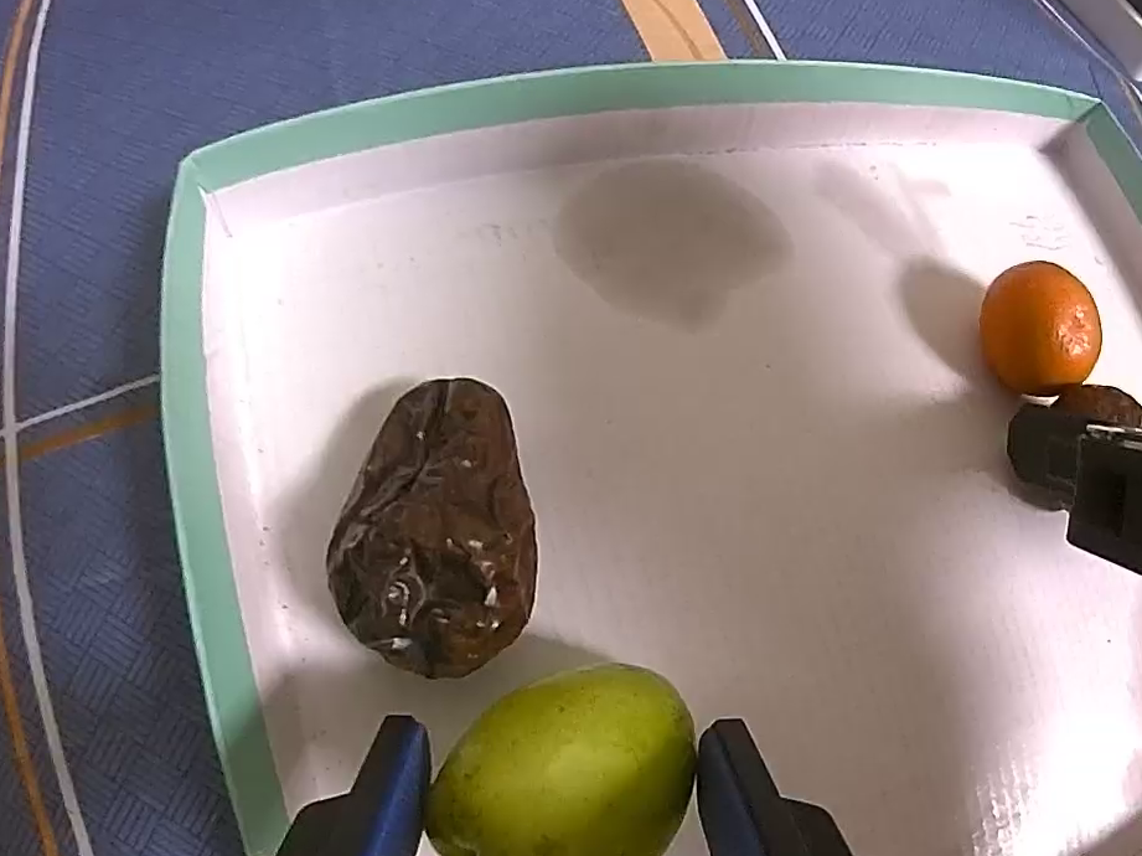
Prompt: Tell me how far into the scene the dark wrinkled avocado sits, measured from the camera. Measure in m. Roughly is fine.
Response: 0.12 m

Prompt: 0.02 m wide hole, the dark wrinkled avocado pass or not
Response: No

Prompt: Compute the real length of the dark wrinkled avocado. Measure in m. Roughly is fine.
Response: 0.05 m

